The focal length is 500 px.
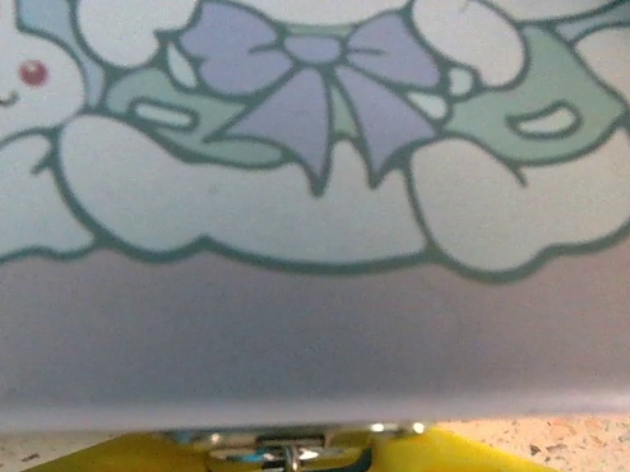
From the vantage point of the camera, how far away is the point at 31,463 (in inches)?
3.55

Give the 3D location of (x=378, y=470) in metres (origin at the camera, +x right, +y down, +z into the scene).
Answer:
(0.009, 0.035, 0.072)

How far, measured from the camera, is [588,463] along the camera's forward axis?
10.3cm

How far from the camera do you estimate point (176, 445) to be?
0.234ft

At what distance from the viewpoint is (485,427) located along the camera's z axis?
0.103 metres

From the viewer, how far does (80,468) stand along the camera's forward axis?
2.54 inches

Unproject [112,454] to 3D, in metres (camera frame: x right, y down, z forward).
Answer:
(-0.029, 0.032, 0.069)

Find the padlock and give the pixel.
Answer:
(288, 458)

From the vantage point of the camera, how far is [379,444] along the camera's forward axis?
7.5 cm

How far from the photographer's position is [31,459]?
0.090m

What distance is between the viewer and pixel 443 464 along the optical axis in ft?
0.229
